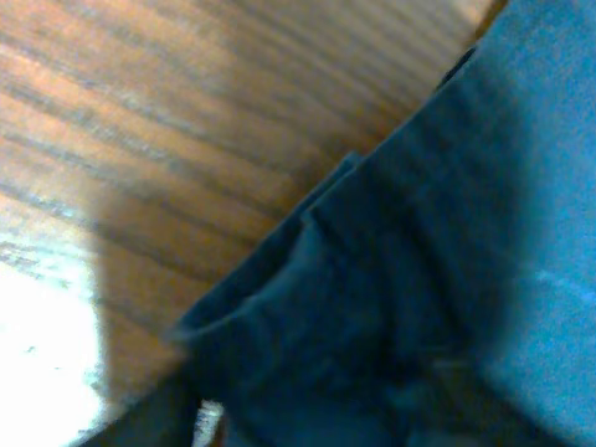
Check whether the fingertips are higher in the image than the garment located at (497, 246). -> no
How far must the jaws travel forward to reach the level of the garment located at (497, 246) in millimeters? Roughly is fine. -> 38
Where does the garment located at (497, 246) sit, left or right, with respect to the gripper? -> right
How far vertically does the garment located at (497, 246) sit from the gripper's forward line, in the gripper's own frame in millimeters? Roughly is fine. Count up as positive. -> 11
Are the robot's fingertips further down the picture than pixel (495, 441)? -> no
